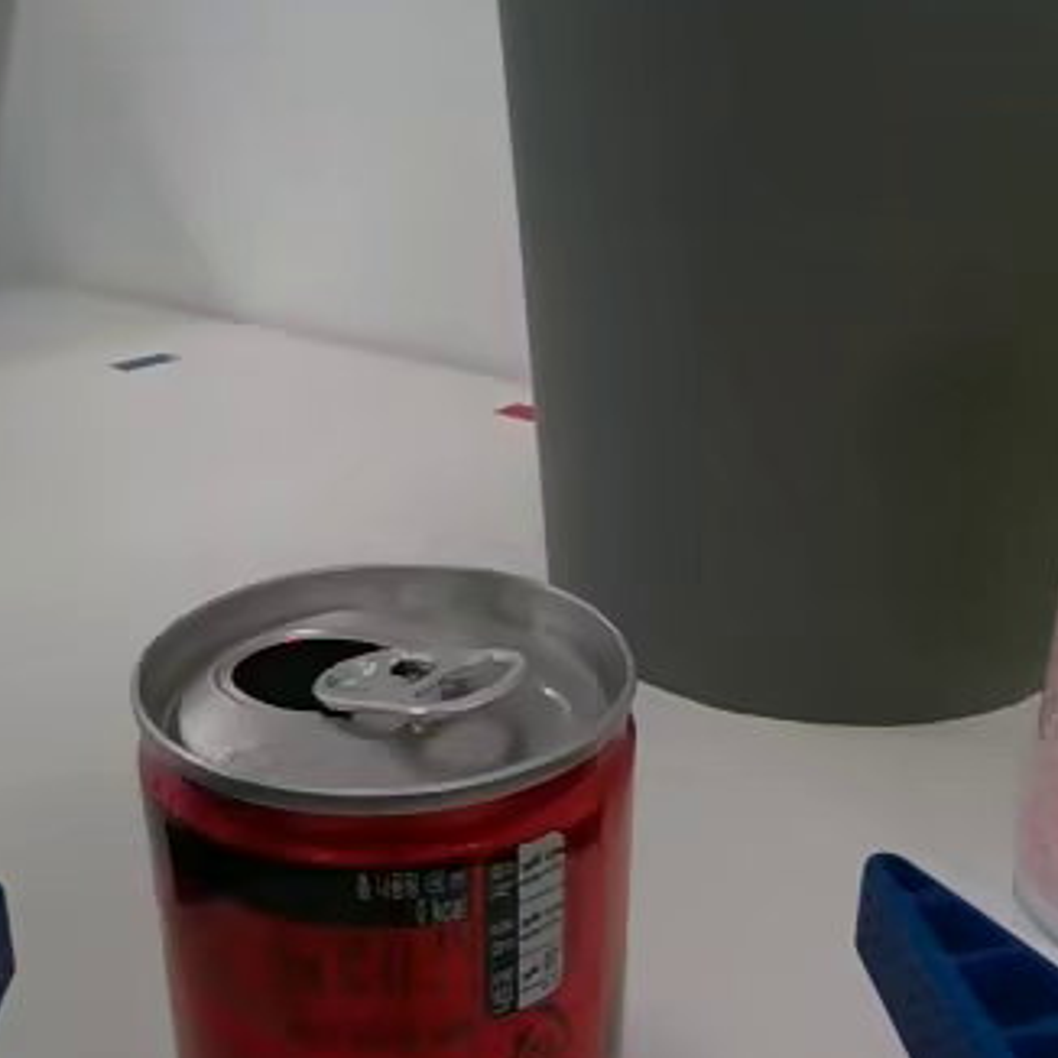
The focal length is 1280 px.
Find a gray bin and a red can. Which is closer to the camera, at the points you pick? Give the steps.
Gray bin: pixel (868, 180), depth ≈ 26.4 cm
Red can: pixel (394, 1020), depth ≈ 11.8 cm
Comparison: 11.8 < 26.4
Answer: red can
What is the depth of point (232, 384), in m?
0.66
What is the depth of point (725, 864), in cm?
27.0
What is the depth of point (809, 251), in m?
0.27
